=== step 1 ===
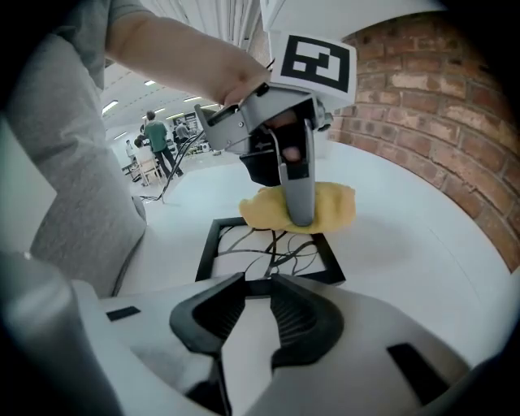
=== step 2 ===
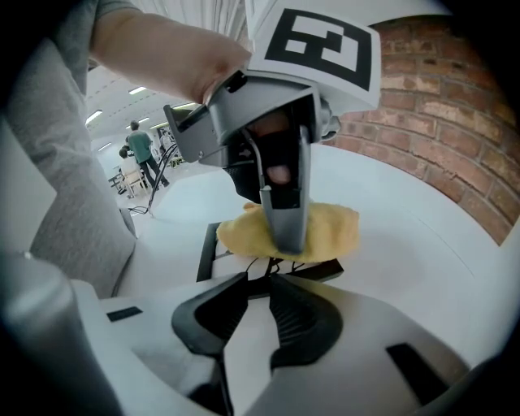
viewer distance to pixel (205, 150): 9.7 cm
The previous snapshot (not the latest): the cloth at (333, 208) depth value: 13.2 cm
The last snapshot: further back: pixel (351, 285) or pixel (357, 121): pixel (357, 121)
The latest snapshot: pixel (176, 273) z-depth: 13.1 cm
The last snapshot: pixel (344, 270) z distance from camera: 12.6 cm
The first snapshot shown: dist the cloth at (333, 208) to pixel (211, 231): 17.4 cm
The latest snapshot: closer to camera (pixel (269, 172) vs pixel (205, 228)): pixel (269, 172)
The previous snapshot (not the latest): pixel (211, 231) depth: 18.4 cm
